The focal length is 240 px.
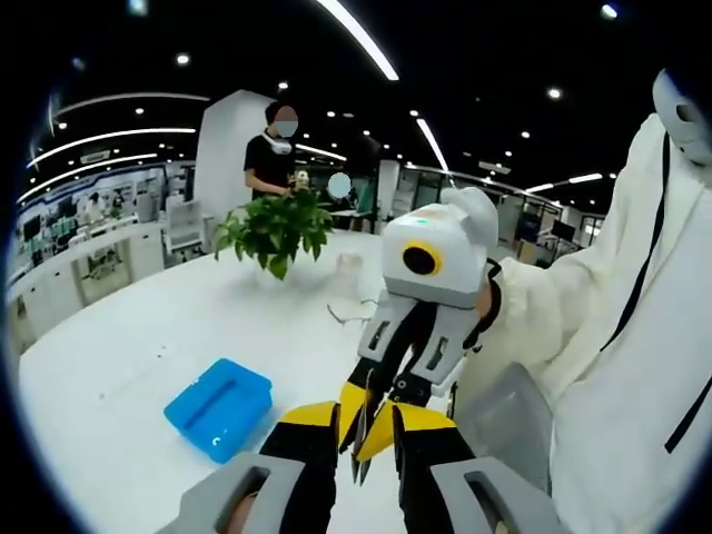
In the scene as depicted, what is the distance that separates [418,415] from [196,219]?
9.502 feet

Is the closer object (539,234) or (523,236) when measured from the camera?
(539,234)

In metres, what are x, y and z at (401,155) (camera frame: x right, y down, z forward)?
(0.785, -3.300, 5.081)

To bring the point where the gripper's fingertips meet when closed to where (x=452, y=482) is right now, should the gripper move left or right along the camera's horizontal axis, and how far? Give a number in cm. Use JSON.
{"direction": "right", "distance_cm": 1.9}

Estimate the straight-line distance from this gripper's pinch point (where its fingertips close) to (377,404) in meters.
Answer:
0.042

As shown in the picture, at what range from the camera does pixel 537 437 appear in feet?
0.627

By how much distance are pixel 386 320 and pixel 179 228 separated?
2.765 m

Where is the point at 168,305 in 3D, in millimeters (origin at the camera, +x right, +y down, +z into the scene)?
(-625, 51, 532)

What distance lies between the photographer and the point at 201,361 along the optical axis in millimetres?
390

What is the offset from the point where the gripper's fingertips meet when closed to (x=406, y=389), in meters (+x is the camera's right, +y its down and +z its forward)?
(0.020, 0.006, 0.023)

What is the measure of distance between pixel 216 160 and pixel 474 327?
11.618 ft

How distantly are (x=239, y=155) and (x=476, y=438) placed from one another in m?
3.299

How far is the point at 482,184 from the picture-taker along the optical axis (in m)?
4.907

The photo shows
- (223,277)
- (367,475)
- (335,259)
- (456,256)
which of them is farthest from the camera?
(335,259)

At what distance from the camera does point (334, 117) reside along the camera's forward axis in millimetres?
3526

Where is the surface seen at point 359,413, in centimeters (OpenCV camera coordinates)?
(-0.6, 8.1, 13.8)

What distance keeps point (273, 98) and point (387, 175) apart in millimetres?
3606

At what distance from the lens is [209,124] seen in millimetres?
2139

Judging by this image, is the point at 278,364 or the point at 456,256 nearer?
the point at 456,256

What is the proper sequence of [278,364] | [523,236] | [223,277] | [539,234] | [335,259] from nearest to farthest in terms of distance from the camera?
1. [278,364]
2. [223,277]
3. [335,259]
4. [539,234]
5. [523,236]

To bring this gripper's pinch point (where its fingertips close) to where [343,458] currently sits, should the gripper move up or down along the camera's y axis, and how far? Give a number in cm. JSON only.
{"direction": "down", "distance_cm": 18.9}

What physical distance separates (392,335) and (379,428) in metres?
0.068

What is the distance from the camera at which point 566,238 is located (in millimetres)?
2806

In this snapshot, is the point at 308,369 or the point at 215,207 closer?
the point at 308,369

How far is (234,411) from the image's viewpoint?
309mm

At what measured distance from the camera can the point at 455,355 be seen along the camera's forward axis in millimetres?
143

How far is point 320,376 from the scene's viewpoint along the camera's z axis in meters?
0.430
